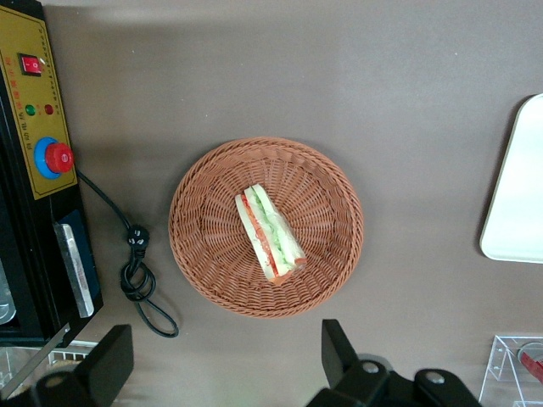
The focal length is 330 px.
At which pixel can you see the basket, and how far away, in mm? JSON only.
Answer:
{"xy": [204, 255], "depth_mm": 548}

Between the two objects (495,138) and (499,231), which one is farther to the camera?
(499,231)

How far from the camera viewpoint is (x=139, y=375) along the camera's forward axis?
65.5 centimetres

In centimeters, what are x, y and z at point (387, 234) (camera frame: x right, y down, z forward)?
(19.0, 4.5, 54.9)

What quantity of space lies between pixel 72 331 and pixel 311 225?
0.409 m

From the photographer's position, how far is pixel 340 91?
486mm

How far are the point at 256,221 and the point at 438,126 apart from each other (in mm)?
309

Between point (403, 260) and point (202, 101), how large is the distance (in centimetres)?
42.1

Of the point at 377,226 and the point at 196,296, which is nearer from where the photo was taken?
the point at 377,226

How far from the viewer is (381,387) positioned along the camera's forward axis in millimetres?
99

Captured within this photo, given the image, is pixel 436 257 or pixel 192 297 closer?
pixel 436 257

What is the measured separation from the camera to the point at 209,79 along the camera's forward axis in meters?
0.487

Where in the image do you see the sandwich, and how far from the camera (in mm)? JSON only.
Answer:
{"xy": [269, 233], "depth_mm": 458}

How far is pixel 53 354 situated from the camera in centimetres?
63.2

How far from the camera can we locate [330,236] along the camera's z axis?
21.15 inches

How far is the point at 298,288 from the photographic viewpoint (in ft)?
1.825

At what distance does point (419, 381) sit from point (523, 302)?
24.94 inches

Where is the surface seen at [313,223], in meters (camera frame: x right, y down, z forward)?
(0.064, 0.025, 0.532)

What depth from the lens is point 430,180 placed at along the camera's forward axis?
520 mm
